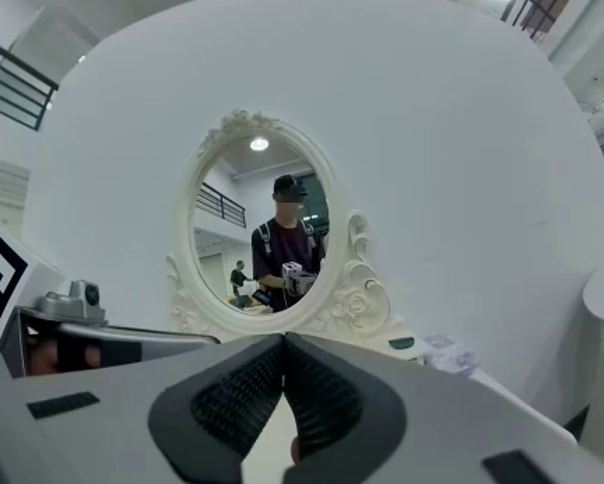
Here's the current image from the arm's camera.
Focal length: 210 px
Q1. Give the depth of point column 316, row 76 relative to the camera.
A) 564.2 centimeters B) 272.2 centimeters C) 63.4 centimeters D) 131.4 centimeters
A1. C

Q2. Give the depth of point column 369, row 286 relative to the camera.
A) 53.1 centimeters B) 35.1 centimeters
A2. A

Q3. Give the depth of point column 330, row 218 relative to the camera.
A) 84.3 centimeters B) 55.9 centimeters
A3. B

